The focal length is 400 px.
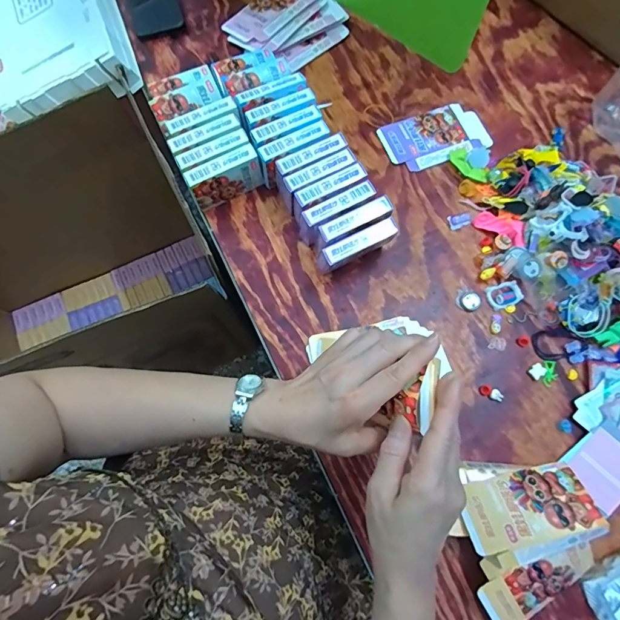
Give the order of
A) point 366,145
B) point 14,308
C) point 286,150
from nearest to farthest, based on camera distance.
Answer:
point 286,150 → point 366,145 → point 14,308

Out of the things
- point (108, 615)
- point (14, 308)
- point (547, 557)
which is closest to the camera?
point (108, 615)

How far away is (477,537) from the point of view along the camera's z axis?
407 millimetres

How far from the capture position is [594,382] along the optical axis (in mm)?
481

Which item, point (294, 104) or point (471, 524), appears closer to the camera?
point (471, 524)

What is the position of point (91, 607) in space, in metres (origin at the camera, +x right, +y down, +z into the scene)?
(-0.106, 0.144, 0.195)

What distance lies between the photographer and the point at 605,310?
0.50m

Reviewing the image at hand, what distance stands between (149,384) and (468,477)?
343mm

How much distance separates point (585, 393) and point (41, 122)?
0.79 m

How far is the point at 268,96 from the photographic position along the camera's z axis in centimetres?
51.9

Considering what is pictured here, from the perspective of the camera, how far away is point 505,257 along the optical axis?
1.712ft

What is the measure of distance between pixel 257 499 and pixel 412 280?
1.036 feet

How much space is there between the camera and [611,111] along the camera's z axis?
1.958 ft

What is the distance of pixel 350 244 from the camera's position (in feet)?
1.53

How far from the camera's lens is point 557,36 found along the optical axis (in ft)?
2.11

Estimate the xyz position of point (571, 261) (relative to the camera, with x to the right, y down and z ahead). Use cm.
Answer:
(32.7, -6.1, 50.4)

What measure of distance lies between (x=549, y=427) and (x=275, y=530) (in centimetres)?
33.4

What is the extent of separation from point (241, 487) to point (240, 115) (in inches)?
17.25

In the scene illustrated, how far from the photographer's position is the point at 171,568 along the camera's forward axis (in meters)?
0.23

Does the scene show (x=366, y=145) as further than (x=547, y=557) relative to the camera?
Yes

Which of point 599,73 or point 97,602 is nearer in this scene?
point 97,602

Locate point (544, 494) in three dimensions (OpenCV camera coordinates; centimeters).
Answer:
(23.3, 18.5, 40.3)

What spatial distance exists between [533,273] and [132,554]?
1.651 feet
